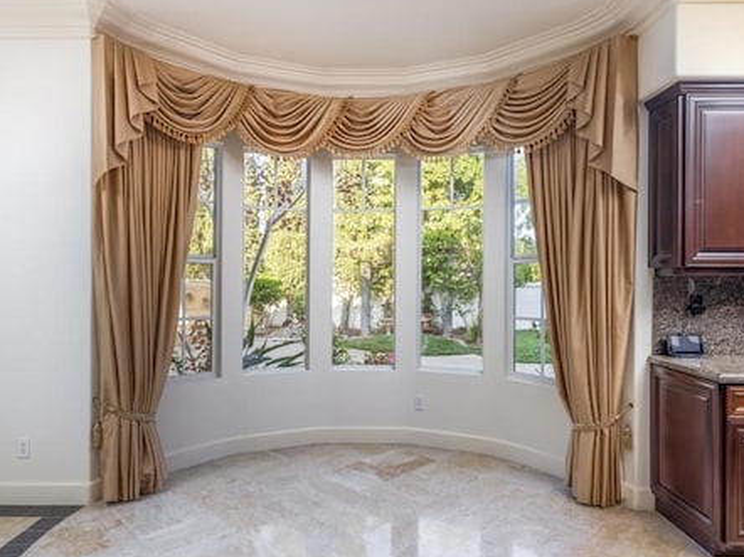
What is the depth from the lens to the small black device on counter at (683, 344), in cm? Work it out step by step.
Opposite edges: (662, 344), (703, 344)
Physical size across the line of sight ≈ 23.3 cm
Size in the image = 703 - 662 = 41 px
Focal length ≈ 530 px
Depth = focal length × physical size / size in the image = 530 × 23.3 / 41 = 301.2 cm
